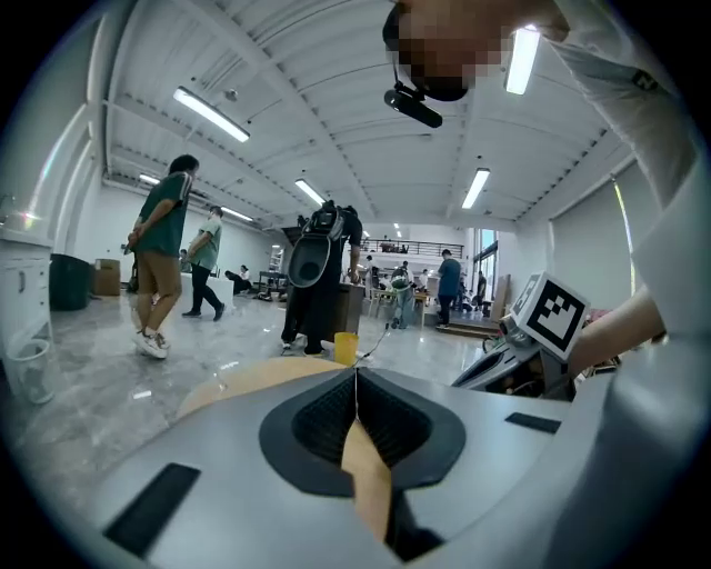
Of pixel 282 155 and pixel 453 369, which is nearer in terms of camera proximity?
pixel 453 369

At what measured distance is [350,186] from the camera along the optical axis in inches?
123.77

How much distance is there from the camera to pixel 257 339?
5.668ft

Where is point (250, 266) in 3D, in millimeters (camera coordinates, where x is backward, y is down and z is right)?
(-4977, -640, -3441)

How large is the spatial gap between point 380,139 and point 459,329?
3.787 m

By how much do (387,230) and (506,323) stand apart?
545.0 cm

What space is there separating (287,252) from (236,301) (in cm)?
225.3

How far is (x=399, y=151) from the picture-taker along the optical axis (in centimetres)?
215.3

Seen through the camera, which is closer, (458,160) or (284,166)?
(458,160)

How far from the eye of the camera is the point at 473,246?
522.1 cm

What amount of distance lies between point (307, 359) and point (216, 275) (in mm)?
3510

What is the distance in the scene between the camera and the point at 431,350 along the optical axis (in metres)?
2.125

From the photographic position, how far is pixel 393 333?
2812 mm

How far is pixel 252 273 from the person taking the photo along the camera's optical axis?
5.045 m

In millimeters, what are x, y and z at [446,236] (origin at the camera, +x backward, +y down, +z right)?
(-5231, -1704, 3127)

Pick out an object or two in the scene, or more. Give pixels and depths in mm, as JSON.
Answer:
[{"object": "tabletop", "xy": [240, 383], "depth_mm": 331}]

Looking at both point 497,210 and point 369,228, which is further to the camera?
point 369,228

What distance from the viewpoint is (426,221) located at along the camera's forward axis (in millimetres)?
3990
